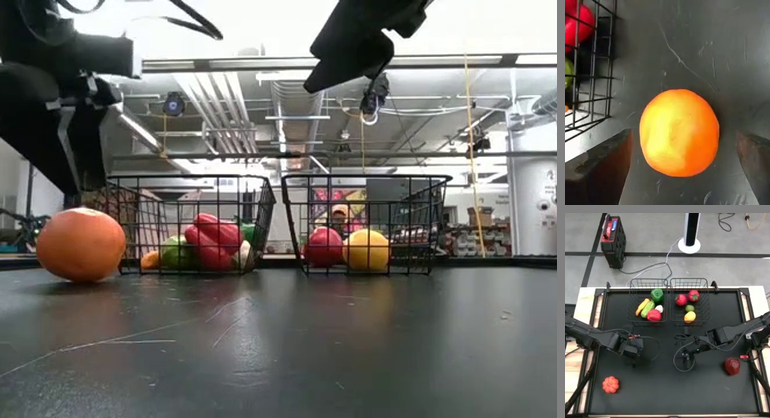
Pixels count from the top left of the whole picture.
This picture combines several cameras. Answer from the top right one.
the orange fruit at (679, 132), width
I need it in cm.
Something like 6.4 cm.
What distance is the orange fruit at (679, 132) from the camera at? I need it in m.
Depth: 0.126 m.
